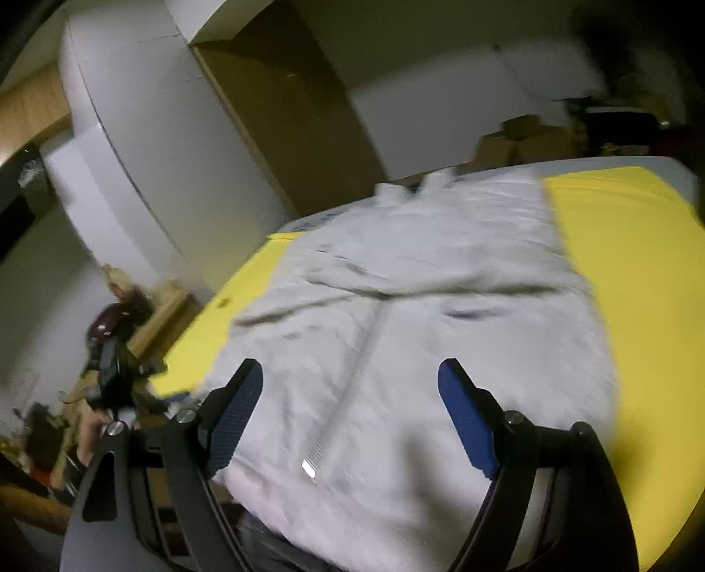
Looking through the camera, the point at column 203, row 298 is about 84.6 cm away.
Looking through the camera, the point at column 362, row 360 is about 29.1 cm away.
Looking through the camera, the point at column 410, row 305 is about 32.4 cm away.
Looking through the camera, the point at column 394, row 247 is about 40.6 cm away.
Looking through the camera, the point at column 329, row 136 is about 133.7 cm away.
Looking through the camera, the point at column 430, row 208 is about 44.0 cm away.
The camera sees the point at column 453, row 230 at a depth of 36.9 cm.
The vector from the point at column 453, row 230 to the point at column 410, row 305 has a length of 13.9 cm.
